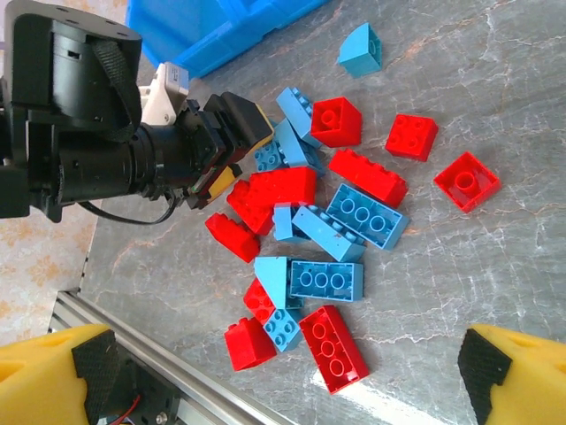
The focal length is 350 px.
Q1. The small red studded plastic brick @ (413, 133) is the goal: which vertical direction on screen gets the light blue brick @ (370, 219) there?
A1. Up

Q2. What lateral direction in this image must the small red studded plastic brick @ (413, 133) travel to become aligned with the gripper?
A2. Left

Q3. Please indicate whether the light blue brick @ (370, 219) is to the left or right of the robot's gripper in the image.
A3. Right

